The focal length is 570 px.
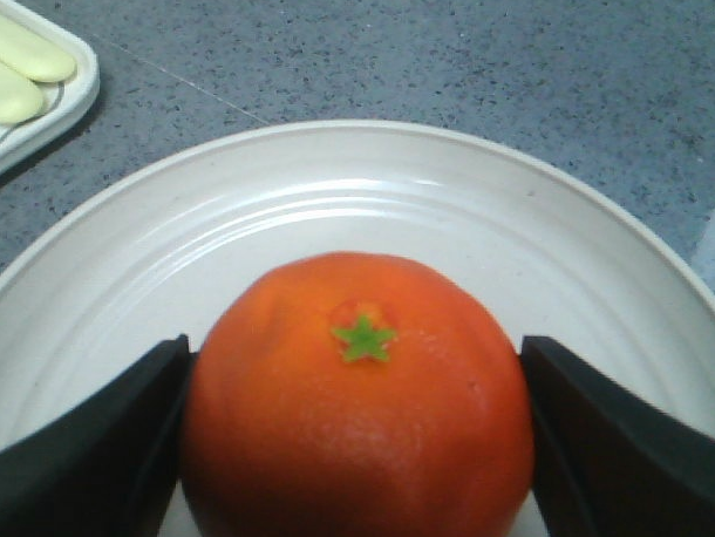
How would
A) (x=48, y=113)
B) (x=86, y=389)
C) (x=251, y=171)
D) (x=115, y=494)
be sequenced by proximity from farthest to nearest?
1. (x=48, y=113)
2. (x=251, y=171)
3. (x=86, y=389)
4. (x=115, y=494)

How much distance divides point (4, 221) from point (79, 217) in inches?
2.16

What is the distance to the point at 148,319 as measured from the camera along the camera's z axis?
0.550 ft

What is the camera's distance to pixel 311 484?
0.084 meters

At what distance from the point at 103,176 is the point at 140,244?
0.173 feet

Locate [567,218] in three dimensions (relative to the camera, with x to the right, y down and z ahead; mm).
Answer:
(61, -15, 168)

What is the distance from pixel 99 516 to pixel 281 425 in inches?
1.05

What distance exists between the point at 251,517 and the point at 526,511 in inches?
3.10

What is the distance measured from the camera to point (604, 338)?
0.526ft

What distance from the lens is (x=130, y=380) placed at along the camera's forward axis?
93 millimetres

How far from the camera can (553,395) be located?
9.9cm

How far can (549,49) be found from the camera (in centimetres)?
24.9

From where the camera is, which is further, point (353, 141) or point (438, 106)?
point (438, 106)

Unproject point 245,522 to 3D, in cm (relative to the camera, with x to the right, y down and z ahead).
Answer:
(-1.7, 3.7, 8.7)

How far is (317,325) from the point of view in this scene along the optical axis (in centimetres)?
9.5

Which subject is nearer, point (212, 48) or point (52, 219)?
point (52, 219)

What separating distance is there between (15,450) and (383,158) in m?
0.134

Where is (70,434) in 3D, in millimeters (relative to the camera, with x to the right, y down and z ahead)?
(-38, 22, 78)

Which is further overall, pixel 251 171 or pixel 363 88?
pixel 363 88

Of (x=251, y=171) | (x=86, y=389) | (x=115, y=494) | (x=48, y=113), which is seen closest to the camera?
(x=115, y=494)

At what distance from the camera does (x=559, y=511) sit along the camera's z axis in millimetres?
97

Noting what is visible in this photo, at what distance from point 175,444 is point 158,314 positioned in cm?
7.5

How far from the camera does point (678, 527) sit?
0.068 meters
